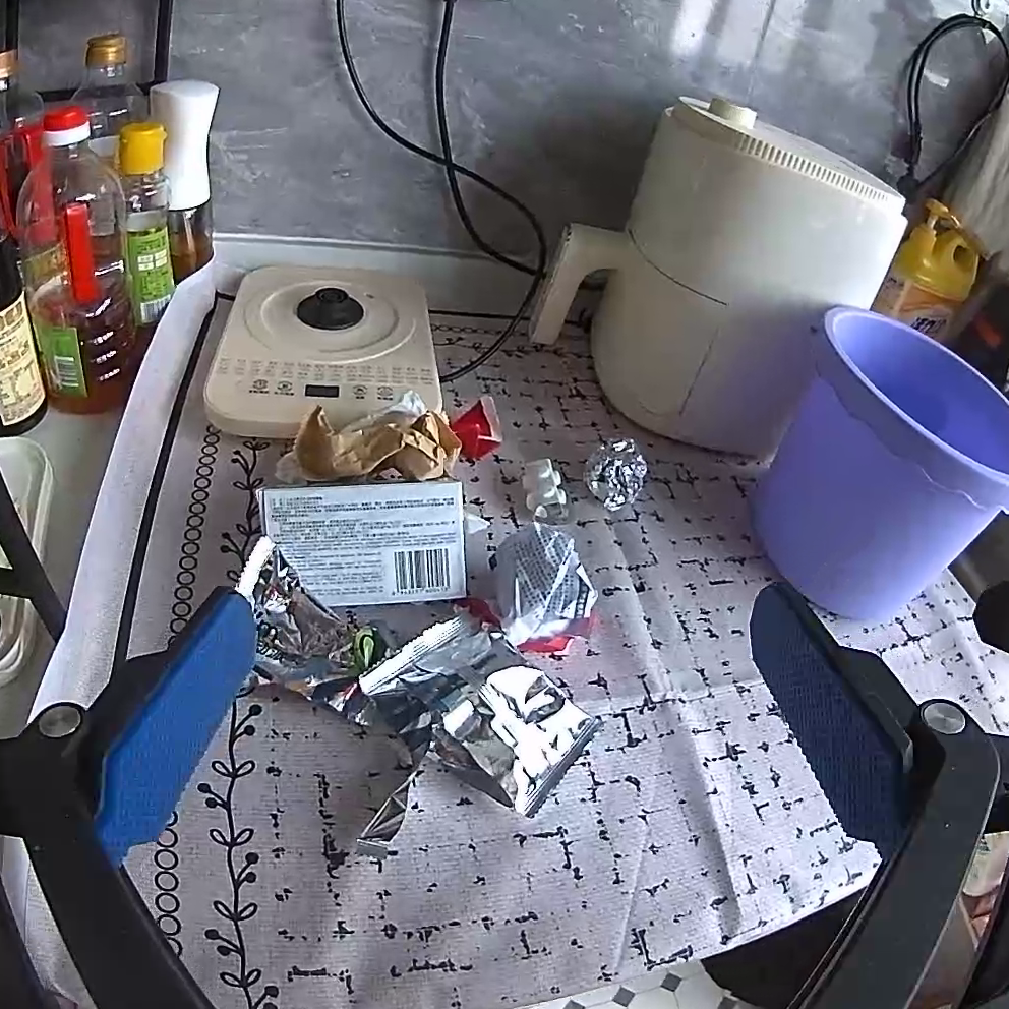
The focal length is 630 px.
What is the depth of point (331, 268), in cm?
57.0
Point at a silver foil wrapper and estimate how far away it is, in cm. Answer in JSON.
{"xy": [615, 473], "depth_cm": 41.4}
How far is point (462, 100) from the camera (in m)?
0.504
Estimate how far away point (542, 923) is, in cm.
20.9
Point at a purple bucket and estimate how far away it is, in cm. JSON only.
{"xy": [898, 459], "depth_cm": 30.1}
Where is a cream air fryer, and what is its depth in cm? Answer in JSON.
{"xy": [752, 230], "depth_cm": 39.0}
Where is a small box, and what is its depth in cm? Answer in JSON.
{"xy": [356, 542], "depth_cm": 31.1}
